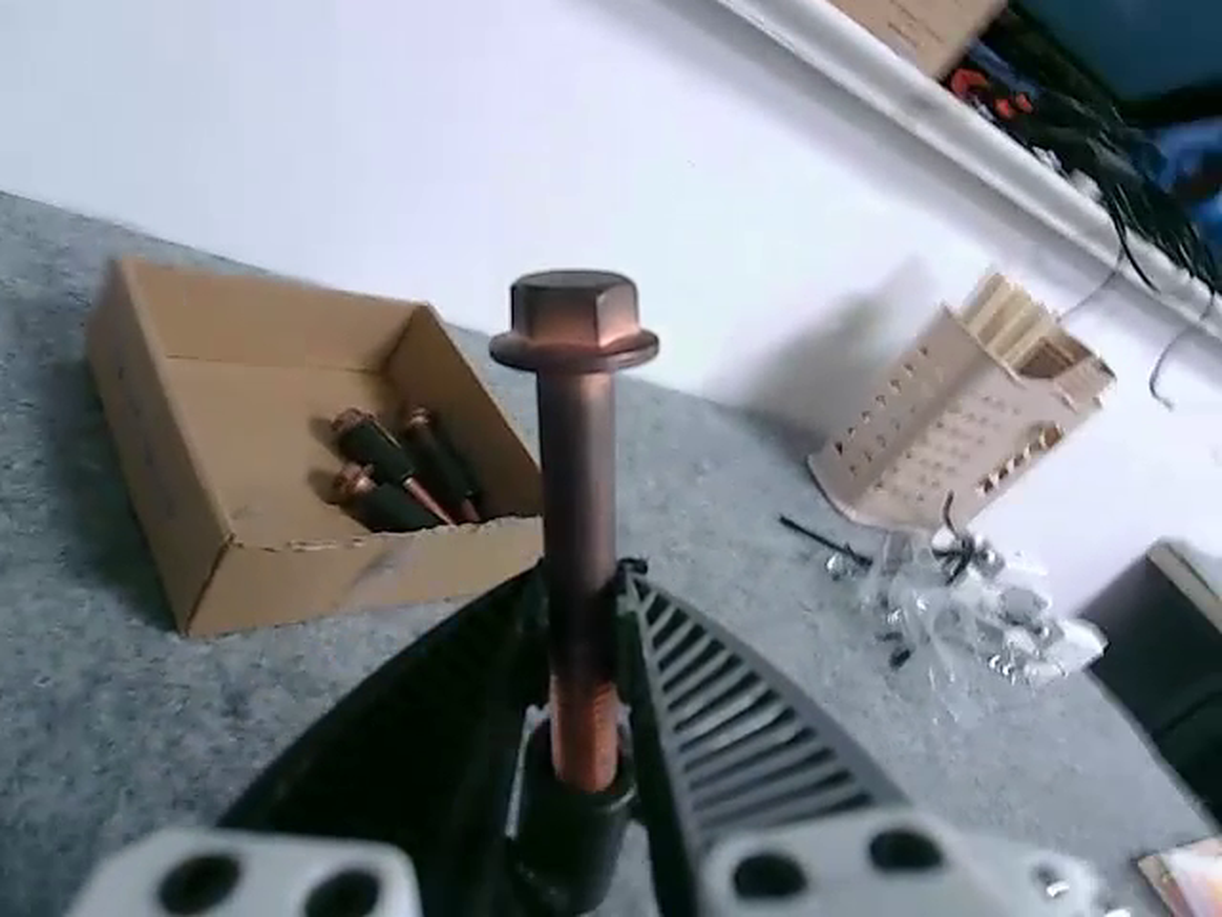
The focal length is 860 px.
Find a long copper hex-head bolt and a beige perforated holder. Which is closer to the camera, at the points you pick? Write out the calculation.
Long copper hex-head bolt: pixel (579, 333), depth ≈ 10.5 cm
Beige perforated holder: pixel (995, 383), depth ≈ 59.2 cm
Compare the depths: 10.5 < 59.2
Closer to the camera: long copper hex-head bolt
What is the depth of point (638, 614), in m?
0.11
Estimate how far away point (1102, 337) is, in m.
0.79
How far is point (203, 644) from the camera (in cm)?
29.0
